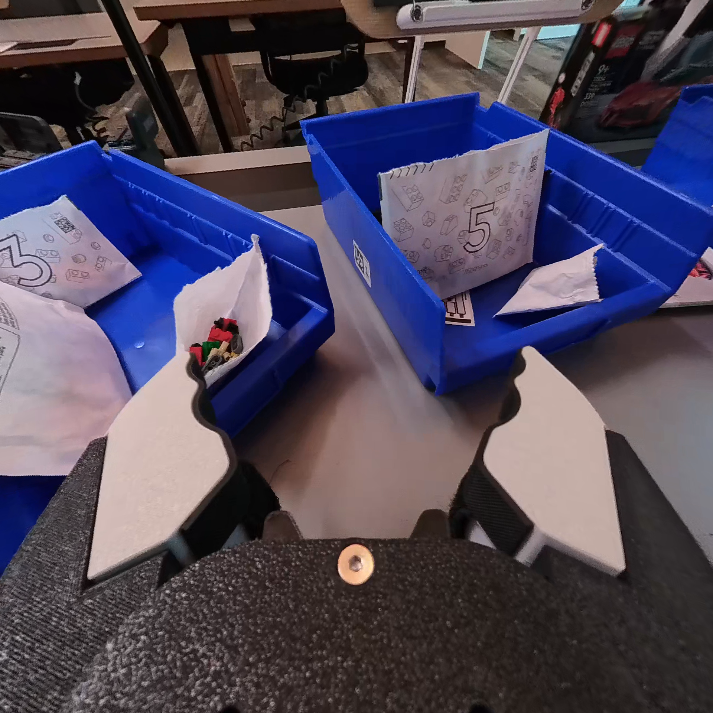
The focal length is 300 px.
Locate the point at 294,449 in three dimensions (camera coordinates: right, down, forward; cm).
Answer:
(-4.5, 6.8, 21.7)

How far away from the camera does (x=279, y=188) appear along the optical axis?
0.431 m

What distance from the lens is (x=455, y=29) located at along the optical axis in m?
0.327

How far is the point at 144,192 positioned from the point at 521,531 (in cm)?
36.8

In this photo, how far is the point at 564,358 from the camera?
256 mm

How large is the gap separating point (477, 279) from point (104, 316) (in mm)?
366

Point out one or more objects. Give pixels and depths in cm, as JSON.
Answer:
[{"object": "sticker sheet", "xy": [459, 308], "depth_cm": 28.7}, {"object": "torn bag", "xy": [555, 285], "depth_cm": 23.9}, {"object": "grey table", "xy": [347, 443], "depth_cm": 21.9}, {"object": "toy box", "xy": [625, 77], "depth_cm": 42.4}, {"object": "printed paper bag", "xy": [463, 224], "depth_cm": 24.7}, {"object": "open white paper bag", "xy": [231, 293], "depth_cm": 19.2}]

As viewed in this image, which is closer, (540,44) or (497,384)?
(497,384)

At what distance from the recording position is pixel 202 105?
2661 mm

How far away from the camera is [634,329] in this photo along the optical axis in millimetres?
272

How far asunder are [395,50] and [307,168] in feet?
14.672

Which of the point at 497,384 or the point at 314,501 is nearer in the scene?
the point at 314,501

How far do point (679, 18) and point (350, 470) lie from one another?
0.669 metres

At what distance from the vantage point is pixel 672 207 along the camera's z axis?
0.697ft

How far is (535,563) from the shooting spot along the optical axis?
5.9 centimetres

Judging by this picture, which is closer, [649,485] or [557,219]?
[649,485]

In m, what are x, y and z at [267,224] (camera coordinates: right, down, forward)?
(-0.061, -0.090, 0.203)

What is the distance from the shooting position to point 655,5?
14.91 inches
